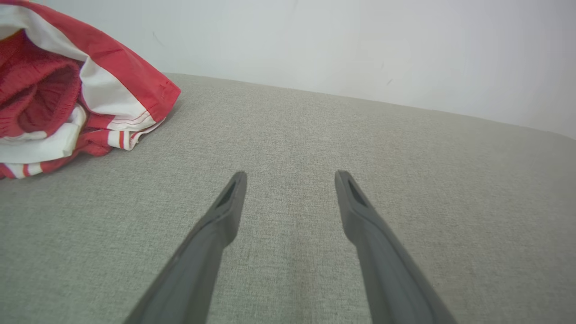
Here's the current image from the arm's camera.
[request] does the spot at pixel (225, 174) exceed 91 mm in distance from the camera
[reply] Yes.
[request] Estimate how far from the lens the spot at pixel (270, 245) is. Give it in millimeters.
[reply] 170 mm.
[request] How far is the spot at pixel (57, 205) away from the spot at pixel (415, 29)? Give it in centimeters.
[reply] 69 cm.
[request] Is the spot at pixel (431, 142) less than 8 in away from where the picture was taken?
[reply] No.
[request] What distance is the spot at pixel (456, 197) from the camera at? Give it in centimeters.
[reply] 23 cm.
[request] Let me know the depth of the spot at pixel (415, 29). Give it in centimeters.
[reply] 50 cm.
